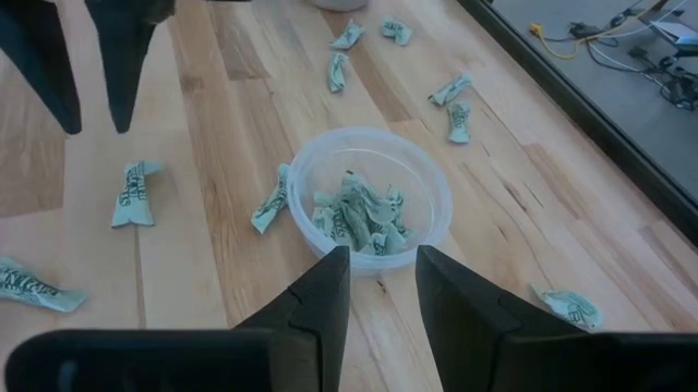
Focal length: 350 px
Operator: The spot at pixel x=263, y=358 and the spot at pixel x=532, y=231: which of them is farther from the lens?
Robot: The spot at pixel x=532, y=231
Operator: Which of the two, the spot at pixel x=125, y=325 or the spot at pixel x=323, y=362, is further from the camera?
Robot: The spot at pixel x=125, y=325
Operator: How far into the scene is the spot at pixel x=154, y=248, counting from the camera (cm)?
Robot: Roughly 23.2 centimetres
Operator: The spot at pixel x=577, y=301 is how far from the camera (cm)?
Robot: Roughly 25.3 centimetres
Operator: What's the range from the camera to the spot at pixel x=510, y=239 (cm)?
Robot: Roughly 28.8 centimetres
